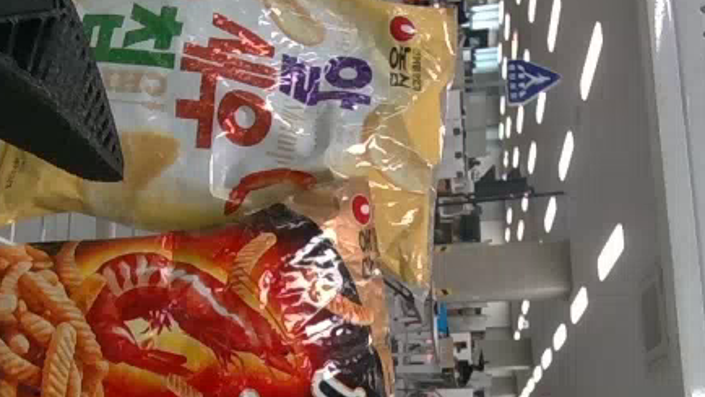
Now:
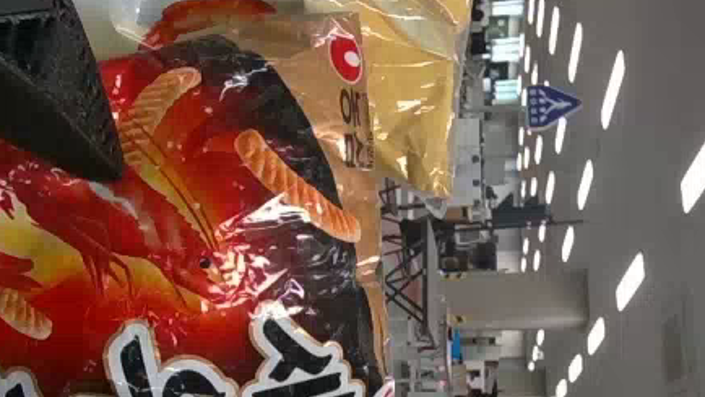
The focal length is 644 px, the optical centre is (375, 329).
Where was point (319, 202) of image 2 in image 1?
[348, 305]
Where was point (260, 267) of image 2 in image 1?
[316, 350]
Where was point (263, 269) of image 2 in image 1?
[318, 350]
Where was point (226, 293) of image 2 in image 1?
[297, 368]
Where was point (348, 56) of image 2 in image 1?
[362, 208]
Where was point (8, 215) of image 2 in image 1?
[168, 329]
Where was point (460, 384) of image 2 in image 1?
[447, 357]
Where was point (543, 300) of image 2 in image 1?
[527, 271]
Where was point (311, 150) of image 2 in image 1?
[341, 273]
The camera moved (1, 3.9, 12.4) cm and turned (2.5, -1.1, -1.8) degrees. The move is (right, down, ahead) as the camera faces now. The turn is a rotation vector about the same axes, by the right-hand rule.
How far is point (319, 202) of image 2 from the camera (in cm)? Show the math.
Match in image 1: (348, 305)
Lens distortion: small
Without the rotation = (348, 305) rotated by (-2.5, 1.1, 1.8) degrees = (361, 332)
Parallax in y = 332 - 202 = 130 px
Pixels from centre = 332 - 329 = 3 px
Depth = (focal length * move down - pixels from centre * move ahead) / parallax = (644 * 3.9 - 3 * 12.4) / 130 = (2511.6 - 37.2) / 130 = 2474.4 / 130 = 19.0 cm
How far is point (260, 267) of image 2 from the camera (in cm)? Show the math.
Match in image 1: (316, 350)
Lens distortion: small
Without the rotation = (316, 350) rotated by (-2.5, 1.1, 1.8) degrees = (327, 376)
Parallax in y = 376 - 267 = 109 px
Pixels from centre = 376 - 329 = 47 px
Depth = (focal length * move down - pixels from centre * move ahead) / parallax = (644 * 3.9 - 47 * 12.4) / 109 = (2511.6 - 582.8) / 109 = 1928.8 / 109 = 17.7 cm
